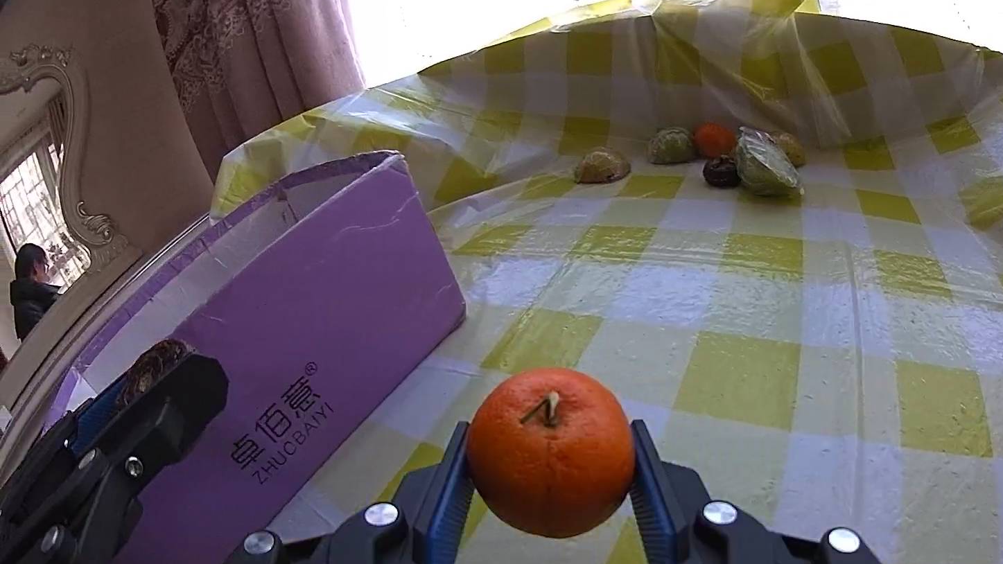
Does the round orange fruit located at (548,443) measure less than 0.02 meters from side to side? No.
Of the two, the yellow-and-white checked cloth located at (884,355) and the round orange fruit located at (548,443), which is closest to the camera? The round orange fruit.
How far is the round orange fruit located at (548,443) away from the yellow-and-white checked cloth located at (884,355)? 192 millimeters.
